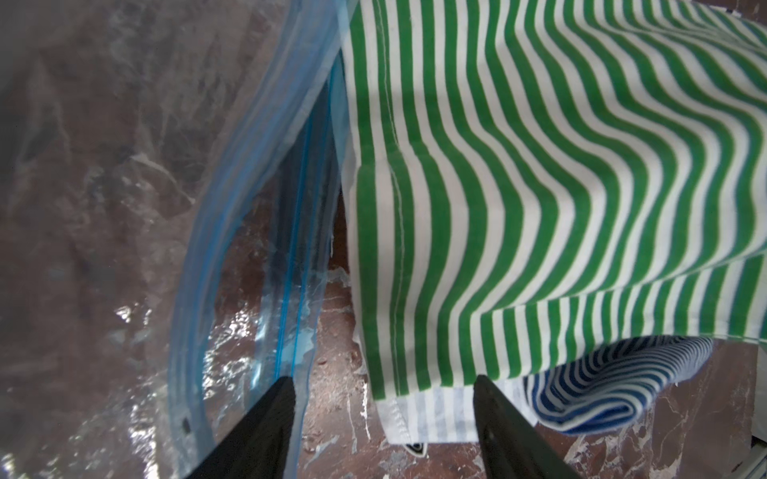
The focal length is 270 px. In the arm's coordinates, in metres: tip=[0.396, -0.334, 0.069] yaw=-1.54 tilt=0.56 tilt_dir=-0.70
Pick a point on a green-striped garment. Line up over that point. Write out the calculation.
Green-striped garment: pixel (557, 190)
Spot straight below the gripper: (369, 369)
Error right in the picture ~ 0.054 m
Error up in the picture ~ 0.064 m
Picture right, in the arm's axes = (cos(yaw), sin(yaw)) = (cos(-1.54), sin(-1.54)) = (0.031, -1.000)
Picture up, in the arm's axes = (-sin(yaw), cos(yaw)) = (1.000, 0.031)
Move = error right * picture right + error up * picture up = 0.054 * (0.031, -1.000) + 0.064 * (1.000, 0.031) = (0.066, -0.052) m
Target = tip + move = (0.396, -0.334) + (0.066, -0.052) = (0.462, -0.386) m
Length of the move = sqrt(0.066**2 + (-0.052)**2) = 0.084 m
Lined up already (within 0.02 m)? 0.084 >= 0.02, so no
